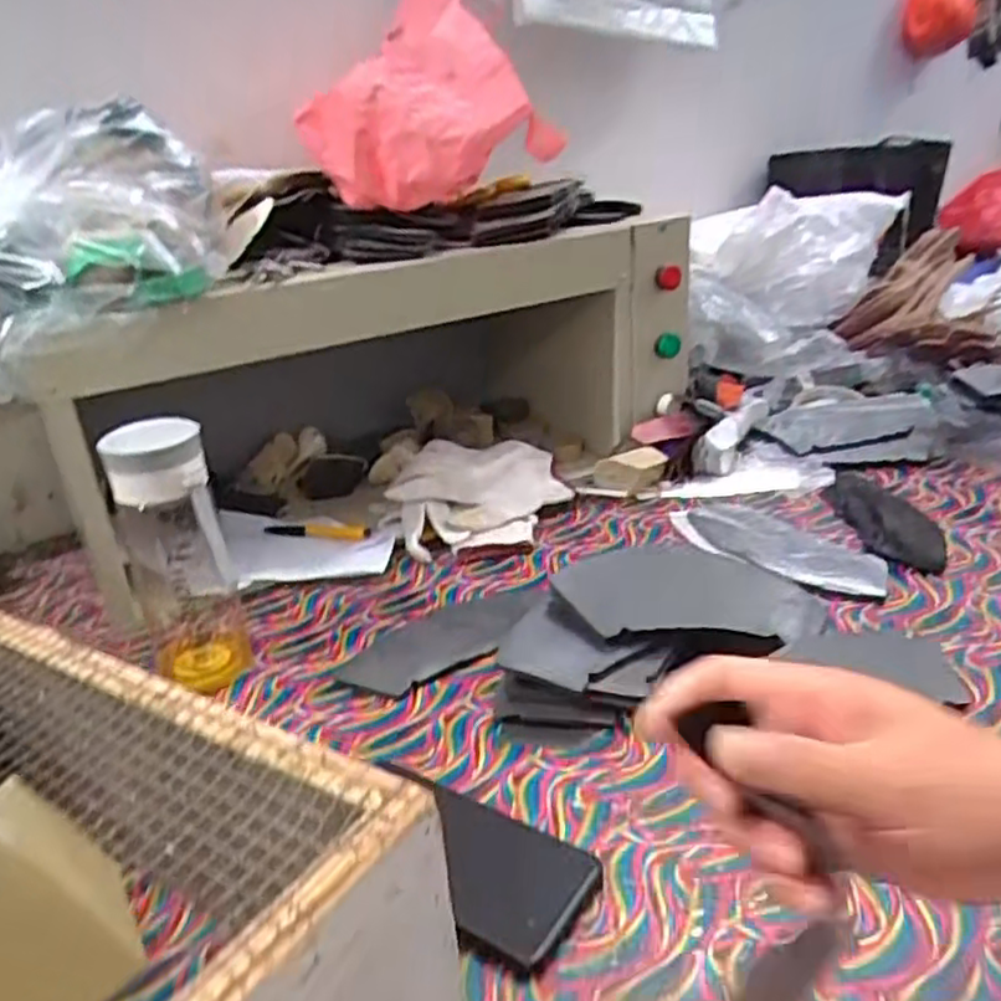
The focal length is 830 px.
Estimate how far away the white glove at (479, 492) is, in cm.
86.8
